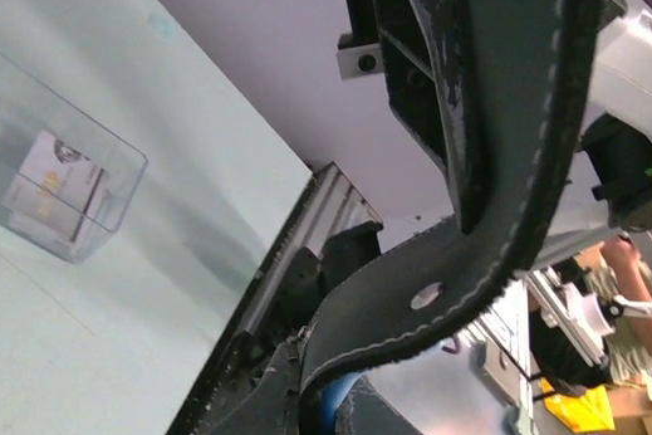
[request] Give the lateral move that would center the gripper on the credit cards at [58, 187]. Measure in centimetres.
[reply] Roughly 21.6 cm left.
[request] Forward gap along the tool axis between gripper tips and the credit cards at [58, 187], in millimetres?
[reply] 263 mm.
